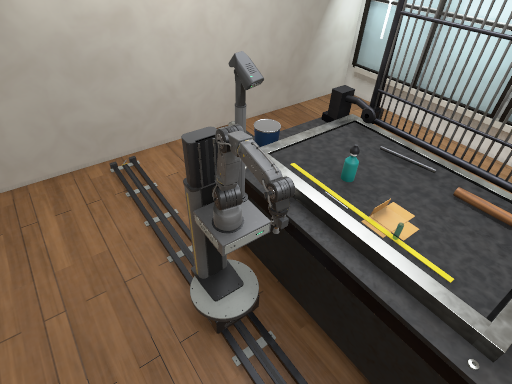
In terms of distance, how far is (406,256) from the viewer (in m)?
1.430

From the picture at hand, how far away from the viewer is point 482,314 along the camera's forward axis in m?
1.227

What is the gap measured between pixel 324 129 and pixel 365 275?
46.20 inches

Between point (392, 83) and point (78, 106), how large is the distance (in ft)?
12.567

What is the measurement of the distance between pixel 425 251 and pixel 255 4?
320.1 cm

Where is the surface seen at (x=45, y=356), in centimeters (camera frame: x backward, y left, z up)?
(-193.6, 125.4, -98.0)

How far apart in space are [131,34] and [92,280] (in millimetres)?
2169

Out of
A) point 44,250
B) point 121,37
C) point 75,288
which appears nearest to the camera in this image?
point 75,288

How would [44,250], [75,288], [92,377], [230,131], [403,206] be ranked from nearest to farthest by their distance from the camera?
[230,131] → [403,206] → [92,377] → [75,288] → [44,250]

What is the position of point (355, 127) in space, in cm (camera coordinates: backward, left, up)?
(-233.0, -71.3, 46.3)

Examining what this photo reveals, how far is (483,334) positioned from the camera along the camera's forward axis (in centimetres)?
116.6

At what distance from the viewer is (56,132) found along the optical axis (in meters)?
3.036

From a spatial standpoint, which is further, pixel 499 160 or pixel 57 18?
pixel 499 160

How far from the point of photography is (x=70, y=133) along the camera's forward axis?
10.222 feet

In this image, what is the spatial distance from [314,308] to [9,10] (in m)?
3.030

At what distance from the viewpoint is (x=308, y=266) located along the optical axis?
6.304 ft

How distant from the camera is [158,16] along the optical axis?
3.021m

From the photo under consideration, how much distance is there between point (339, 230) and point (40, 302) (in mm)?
2043

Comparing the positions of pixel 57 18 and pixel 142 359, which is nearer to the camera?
pixel 142 359

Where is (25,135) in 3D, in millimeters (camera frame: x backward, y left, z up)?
(-2897, 2055, 504)

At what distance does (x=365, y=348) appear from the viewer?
1.747 metres

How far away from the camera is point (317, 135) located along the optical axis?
2243 millimetres
